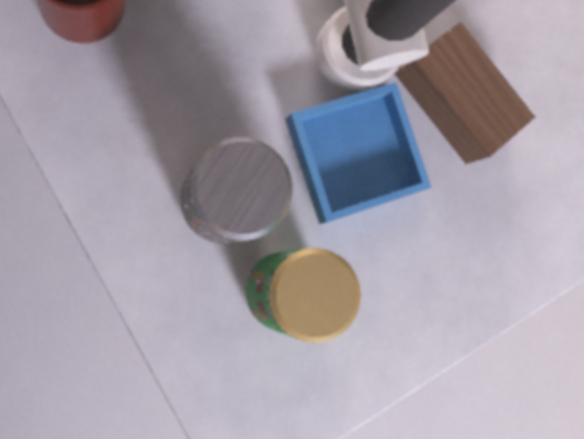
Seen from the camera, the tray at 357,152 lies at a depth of 728 mm.
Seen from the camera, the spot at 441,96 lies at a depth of 696 mm.
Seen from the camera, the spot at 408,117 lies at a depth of 743 mm.
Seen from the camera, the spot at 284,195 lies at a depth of 603 mm.
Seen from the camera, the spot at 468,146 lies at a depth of 718 mm.
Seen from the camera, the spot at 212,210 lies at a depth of 592 mm.
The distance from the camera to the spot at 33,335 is 1257 mm.
